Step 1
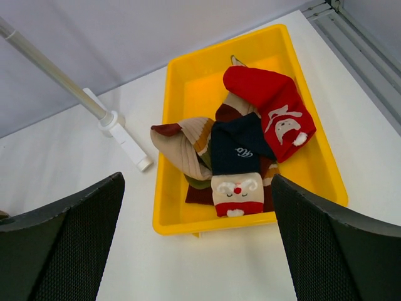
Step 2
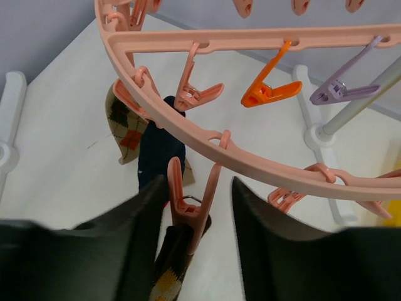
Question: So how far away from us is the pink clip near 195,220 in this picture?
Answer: ~14.2 centimeters

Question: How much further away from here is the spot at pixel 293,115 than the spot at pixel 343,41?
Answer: ~38.3 centimeters

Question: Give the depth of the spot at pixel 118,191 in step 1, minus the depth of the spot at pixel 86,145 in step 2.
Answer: -33.2 centimeters

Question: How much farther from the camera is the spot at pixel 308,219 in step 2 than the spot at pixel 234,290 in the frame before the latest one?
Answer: 14.2 centimeters

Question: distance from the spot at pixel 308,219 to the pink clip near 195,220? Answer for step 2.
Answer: ~38.6 centimeters

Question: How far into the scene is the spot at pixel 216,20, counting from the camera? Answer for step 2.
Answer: ~58.6 centimeters

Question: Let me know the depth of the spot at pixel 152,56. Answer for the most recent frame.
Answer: ~57.5 centimeters

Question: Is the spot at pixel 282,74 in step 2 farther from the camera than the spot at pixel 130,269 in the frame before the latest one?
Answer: yes

